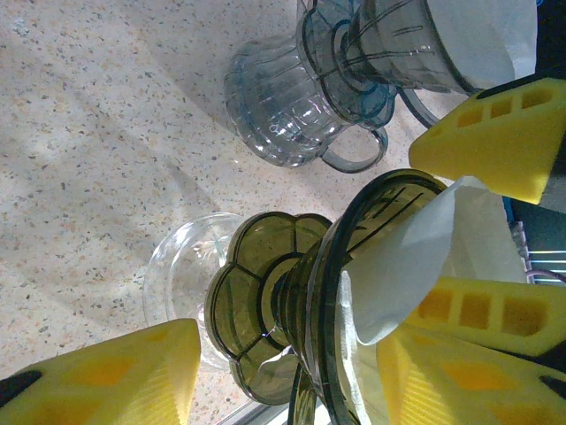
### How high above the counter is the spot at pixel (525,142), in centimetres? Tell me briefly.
It's 19.4 centimeters up.

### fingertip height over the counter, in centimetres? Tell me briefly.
I'd estimate 16.3 centimeters.

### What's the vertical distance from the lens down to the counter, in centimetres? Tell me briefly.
The camera is at 23.9 centimeters.

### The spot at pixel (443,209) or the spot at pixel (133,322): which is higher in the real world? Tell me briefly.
It's the spot at pixel (443,209).

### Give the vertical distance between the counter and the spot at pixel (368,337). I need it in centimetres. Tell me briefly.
Its height is 18.1 centimeters.

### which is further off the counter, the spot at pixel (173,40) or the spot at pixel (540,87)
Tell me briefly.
The spot at pixel (540,87) is higher.

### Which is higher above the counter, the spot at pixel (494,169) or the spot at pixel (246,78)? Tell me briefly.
The spot at pixel (494,169) is higher.

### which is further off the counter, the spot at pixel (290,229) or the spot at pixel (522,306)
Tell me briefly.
It's the spot at pixel (522,306).

